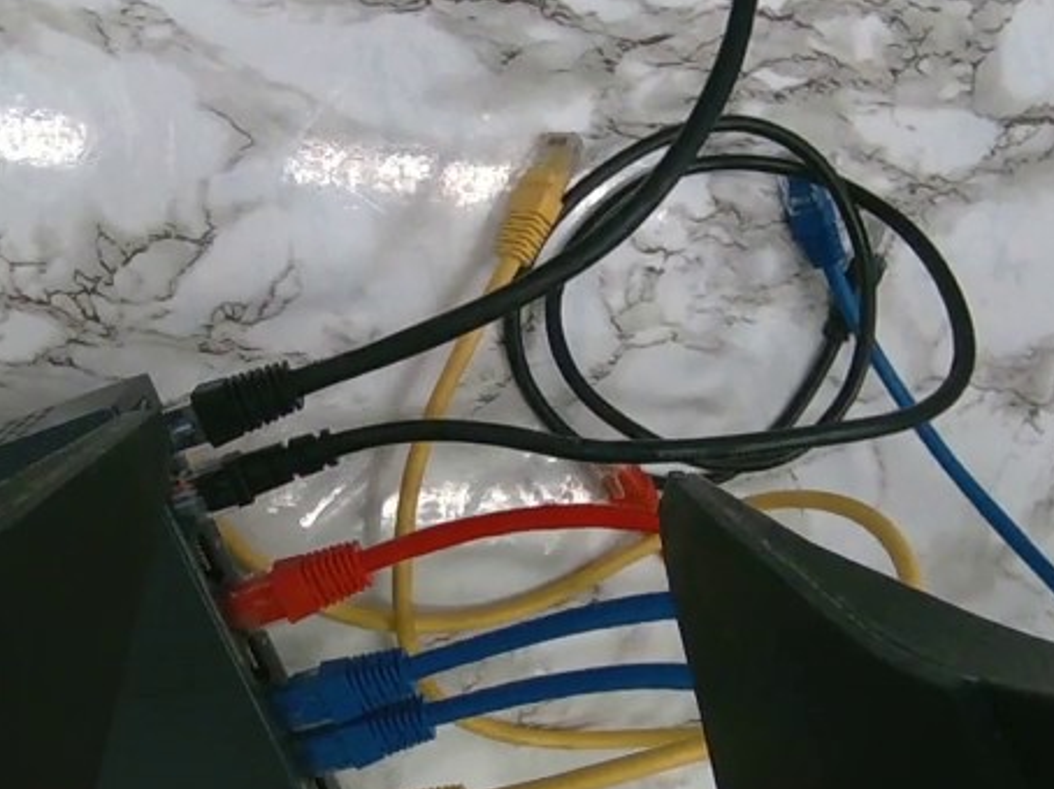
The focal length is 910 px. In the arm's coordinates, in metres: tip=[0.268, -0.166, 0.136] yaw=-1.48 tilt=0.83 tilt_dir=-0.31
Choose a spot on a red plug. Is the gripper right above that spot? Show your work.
Red plug: pixel (300, 588)
Spot straight below the gripper: (294, 422)
Error right in the picture ≈ -0.002 m
Error up in the picture ≈ -0.039 m
Picture right, in the arm's axes = (cos(yaw), sin(yaw)) = (cos(-1.48), sin(-1.48)) = (0.091, -0.996)
Picture up, in the arm's axes = (-sin(yaw), cos(yaw)) = (0.996, 0.091)
Move = error right × picture right + error up × picture up = -0.002 × (0.091, -0.996) + (-0.039) × (0.996, 0.091) = (-0.039, -0.002) m
New position = tip + move = (0.268, -0.166) + (-0.039, -0.002) = (0.229, -0.168) m
Length of the move = √((-0.039)² + (-0.002)²) = 0.039 m
Lined up (within 0.02 m)? 0.039 ≥ 0.02, so no
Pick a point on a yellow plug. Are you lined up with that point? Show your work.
Yellow plug: pixel (532, 216)
Spot straight below the gripper: (294, 422)
Error right in the picture ≈ 0.079 m
Error up in the picture ≈ 0.051 m
Picture right, in the arm's axes = (cos(yaw), sin(yaw)) = (cos(-1.48), sin(-1.48)) = (0.091, -0.996)
Picture up, in the arm's axes = (-sin(yaw), cos(yaw)) = (0.996, 0.091)
Move = error right × picture right + error up × picture up = 0.079 × (0.091, -0.996) + 0.051 × (0.996, 0.091) = (0.058, -0.074) m
New position = tip + move = (0.268, -0.166) + (0.058, -0.074) = (0.326, -0.240) m
Length of the move = √(0.058² + (-0.074)²) = 0.094 m
Lined up (within 0.02 m)? 0.094 ≥ 0.02, so no
